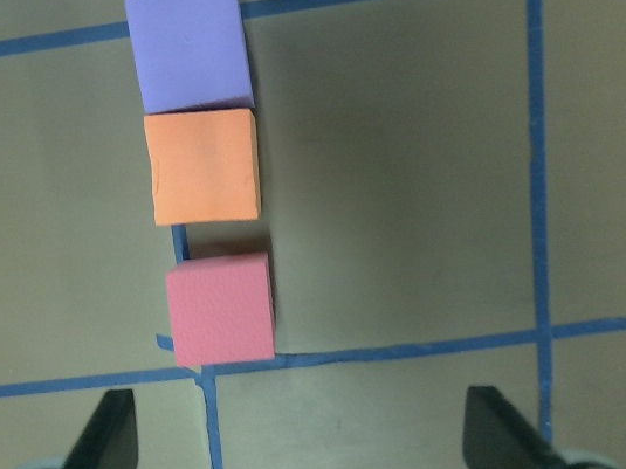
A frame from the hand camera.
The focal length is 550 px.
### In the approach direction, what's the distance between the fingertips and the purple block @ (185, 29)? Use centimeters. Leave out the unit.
15.6

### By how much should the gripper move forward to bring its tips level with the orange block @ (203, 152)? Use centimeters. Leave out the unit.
15.8

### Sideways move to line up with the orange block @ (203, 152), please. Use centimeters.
left: 4.7

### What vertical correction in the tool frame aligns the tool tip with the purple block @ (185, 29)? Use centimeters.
up: 13.2

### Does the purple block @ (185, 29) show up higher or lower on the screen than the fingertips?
higher

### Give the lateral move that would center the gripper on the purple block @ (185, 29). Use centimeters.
left: 5.5

